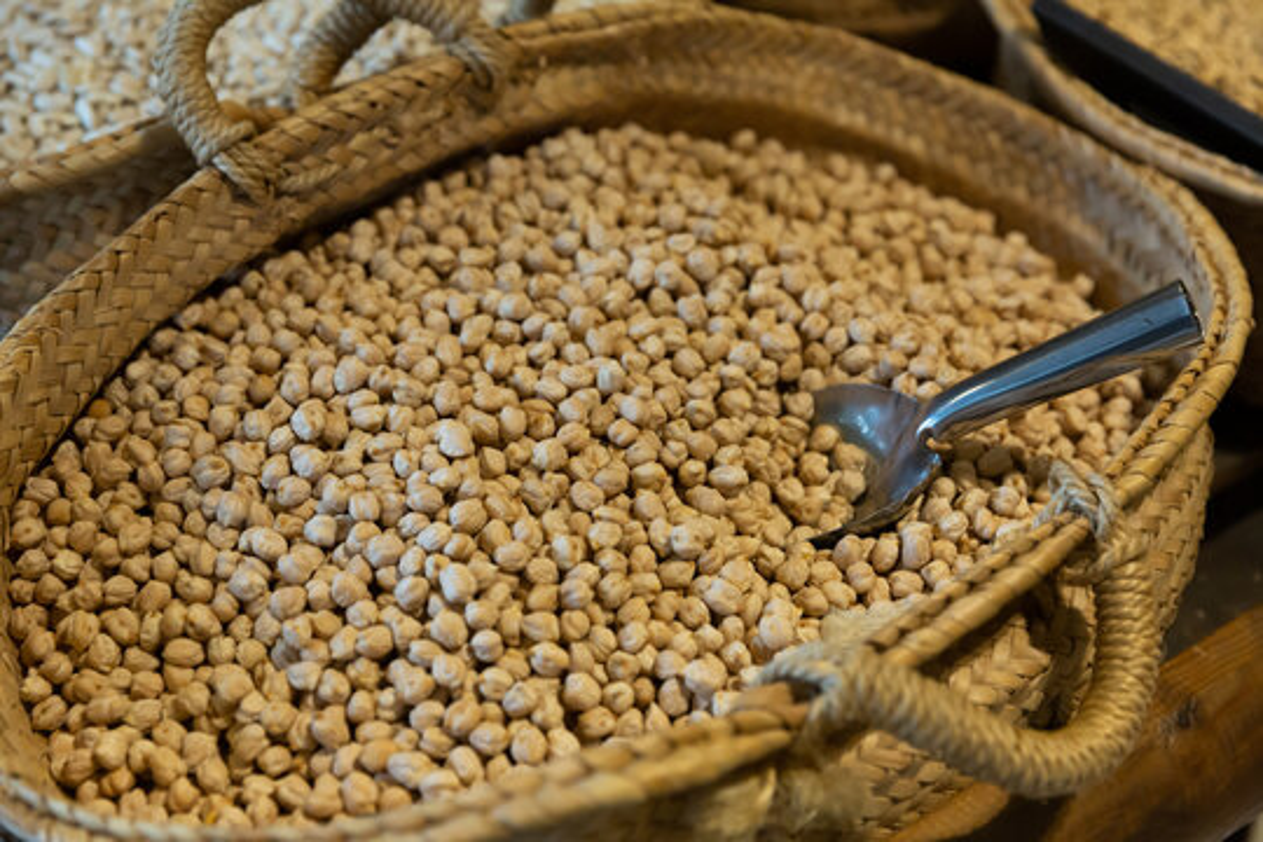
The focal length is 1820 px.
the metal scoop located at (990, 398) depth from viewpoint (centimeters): 58
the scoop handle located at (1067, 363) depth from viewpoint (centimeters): 57
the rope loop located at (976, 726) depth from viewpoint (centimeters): 48
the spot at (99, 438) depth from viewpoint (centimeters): 59
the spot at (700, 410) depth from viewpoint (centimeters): 60
